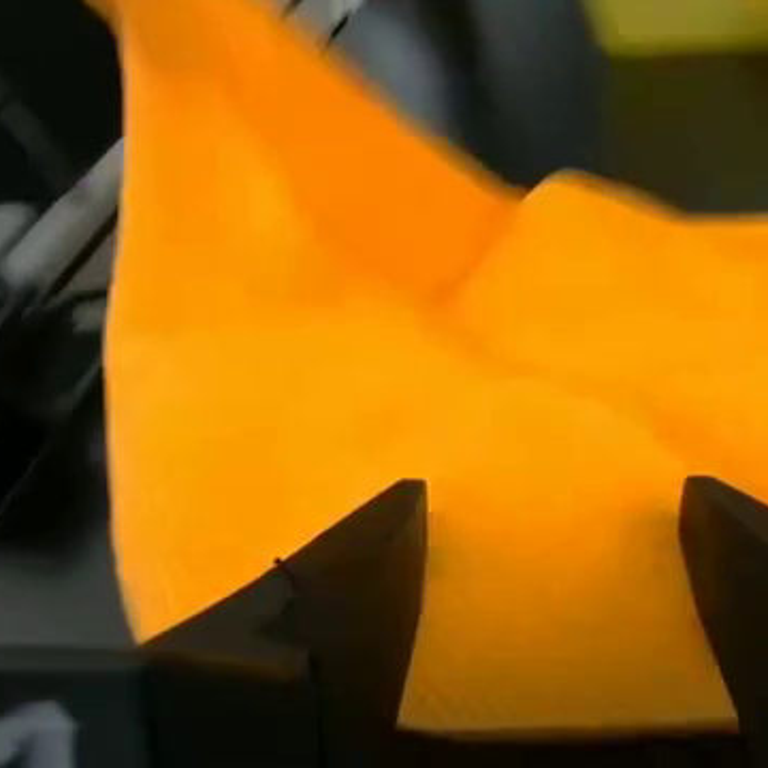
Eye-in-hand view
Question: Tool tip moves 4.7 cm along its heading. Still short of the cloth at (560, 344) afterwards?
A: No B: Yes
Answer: B

